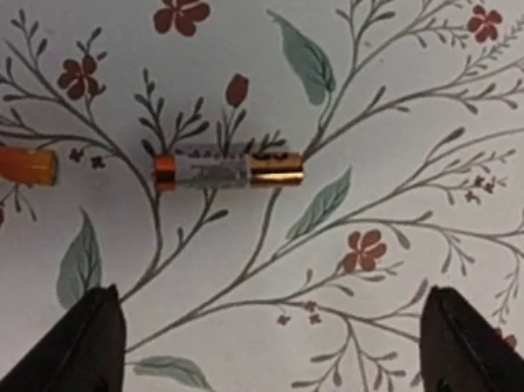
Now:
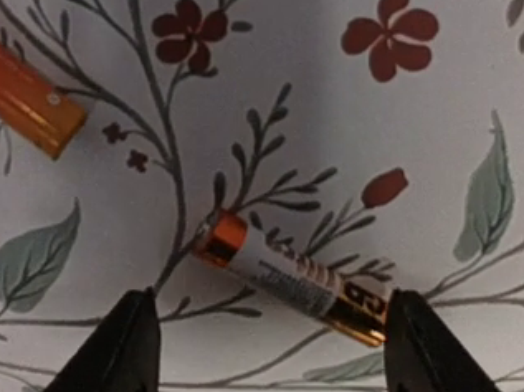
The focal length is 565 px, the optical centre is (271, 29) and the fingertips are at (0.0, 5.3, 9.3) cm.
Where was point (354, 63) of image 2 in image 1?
[170, 36]
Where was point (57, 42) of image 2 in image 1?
[17, 126]
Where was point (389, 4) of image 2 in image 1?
out of view
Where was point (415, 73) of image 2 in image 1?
[206, 19]
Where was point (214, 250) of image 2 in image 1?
[162, 179]
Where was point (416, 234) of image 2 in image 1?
[277, 105]
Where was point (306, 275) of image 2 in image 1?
[223, 160]
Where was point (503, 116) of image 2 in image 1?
[274, 9]
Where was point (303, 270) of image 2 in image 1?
[220, 159]
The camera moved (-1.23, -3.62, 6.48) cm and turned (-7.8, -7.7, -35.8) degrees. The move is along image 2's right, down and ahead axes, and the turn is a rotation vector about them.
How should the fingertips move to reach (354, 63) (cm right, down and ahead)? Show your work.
In image 1: (170, 36)
Lens distortion: small
Corrected for the turn = (170, 36) rotated by (7.8, 7.7, 35.8) degrees = (280, -74)
Disparity in y = -74 - 63 = -137 px
Pixels from centre = -74 - 29 = -103 px
Depth = (focal length × move down - pixels from centre × move ahead) / disparity = (565 × (-3.62) - (-103) × 6.48) / (-137) = (-2045.3 - (-667.44)) / (-137) = -1377.86 / (-137) = 10.1 cm
Right of the camera = (x - centre x) × depth / focal length = (354 - 271) × 10.1 / 565 = 1.5 cm
Down from the camera = (y - centre y) × depth / focal length = (63 - 29) × 10.1 / 565 = 0.6 cm
Offset = (right, down, depth) - fingertips = (1.5, 0.6, 10.1) - (0.0, 5.3, 9.3) = (1.5, -4.7, 0.8) cm
Would closing now pinch that exact spot? no
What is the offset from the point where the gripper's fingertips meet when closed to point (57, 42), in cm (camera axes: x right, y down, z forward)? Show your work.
In image 1: (17, 126)
Lens distortion: noticeable, but triangulation still works here
Corrected for the turn = (17, 126) rotated by (7.8, 7.7, 35.8) degrees = (113, -86)
Disparity in y = -86 - 42 = -128 px
Pixels from centre = -86 - 29 = -115 px
Depth = (focal length × move down - pixels from centre × move ahead) / disparity = (565 × (-3.62) - (-115) × 6.48) / (-128) = (-2045.3 - (-745.2)) / (-128) = -1300.1 / (-128) = 10.2 cm
Right of the camera ≈ -4.1 cm
Down from the camera ≈ 0.2 cm
Offset = (right, down, depth) - fingertips = (-4.1, 0.2, 10.2) - (0.0, 5.3, 9.3) = (-4.1, -5.1, 0.9) cm
Would closing now pinch that exact spot? no
